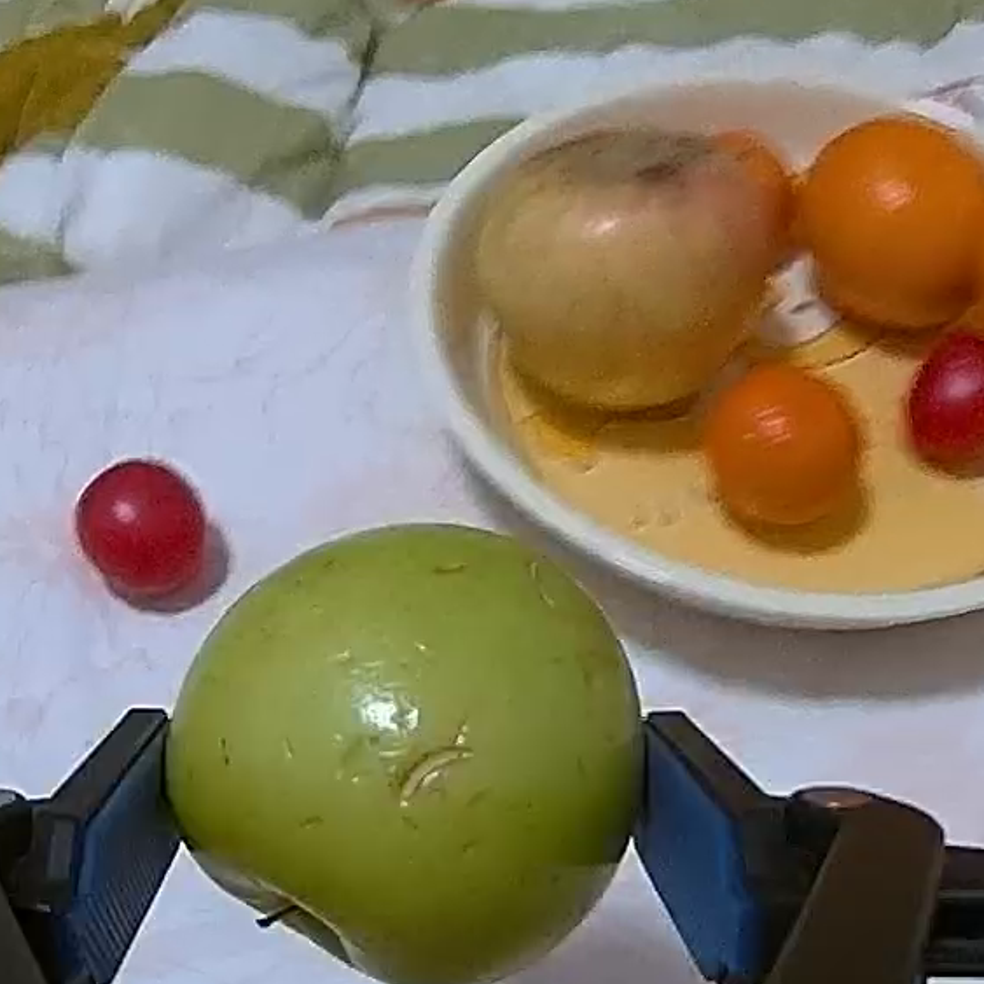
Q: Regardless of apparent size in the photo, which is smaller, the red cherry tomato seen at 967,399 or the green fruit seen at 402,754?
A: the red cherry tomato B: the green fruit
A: A
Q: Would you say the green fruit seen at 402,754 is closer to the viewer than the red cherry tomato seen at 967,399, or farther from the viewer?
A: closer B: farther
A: A
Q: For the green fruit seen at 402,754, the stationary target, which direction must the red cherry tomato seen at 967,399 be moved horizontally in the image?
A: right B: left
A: B
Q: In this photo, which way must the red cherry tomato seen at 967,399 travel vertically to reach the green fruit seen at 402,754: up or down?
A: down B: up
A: A
